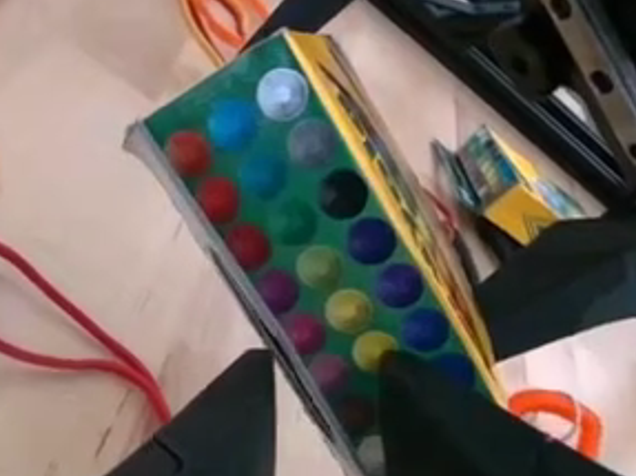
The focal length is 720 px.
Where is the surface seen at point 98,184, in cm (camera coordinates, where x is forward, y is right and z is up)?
(25.2, -7.8, 1.9)

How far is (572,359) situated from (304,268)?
1.157 feet

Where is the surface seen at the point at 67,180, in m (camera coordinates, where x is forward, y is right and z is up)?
(0.244, -0.087, 0.020)

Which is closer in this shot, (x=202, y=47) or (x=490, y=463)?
(x=490, y=463)

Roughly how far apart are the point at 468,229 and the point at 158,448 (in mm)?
366

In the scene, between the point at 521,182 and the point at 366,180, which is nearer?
the point at 366,180

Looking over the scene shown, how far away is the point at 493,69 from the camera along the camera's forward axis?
571 millimetres

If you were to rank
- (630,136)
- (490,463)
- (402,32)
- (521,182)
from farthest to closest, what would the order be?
(402,32) > (521,182) > (630,136) > (490,463)

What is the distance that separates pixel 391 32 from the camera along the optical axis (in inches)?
20.95

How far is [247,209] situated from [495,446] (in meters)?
0.051

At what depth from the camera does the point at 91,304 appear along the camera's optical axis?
220mm

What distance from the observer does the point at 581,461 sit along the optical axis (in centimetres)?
7.0

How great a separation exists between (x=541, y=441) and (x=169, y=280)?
0.189 meters

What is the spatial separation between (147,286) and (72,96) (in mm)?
85

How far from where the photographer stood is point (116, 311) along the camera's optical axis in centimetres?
22.5

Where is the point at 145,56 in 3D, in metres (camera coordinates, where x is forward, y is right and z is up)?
(0.316, -0.077, 0.080)

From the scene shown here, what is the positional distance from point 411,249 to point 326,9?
61 millimetres

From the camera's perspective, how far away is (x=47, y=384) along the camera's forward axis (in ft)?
0.638

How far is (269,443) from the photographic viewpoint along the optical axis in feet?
0.298

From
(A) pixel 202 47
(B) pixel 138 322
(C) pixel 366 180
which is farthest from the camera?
(A) pixel 202 47

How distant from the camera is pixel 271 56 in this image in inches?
4.09

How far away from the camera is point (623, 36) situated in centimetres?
17.2

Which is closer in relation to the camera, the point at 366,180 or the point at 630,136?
the point at 366,180
